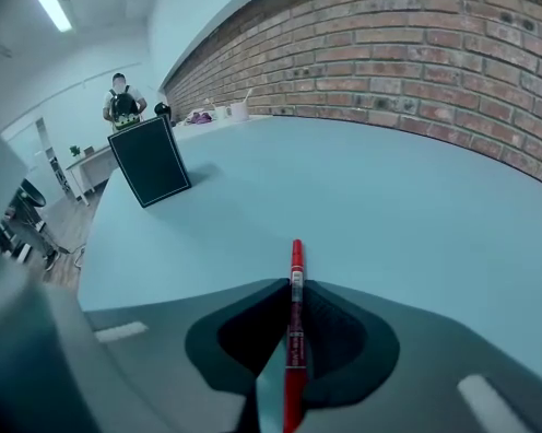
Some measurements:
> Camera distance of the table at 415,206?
4.0 inches.
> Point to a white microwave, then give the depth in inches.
Not in the image.
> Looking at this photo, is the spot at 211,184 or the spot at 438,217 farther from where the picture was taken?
The spot at 211,184.
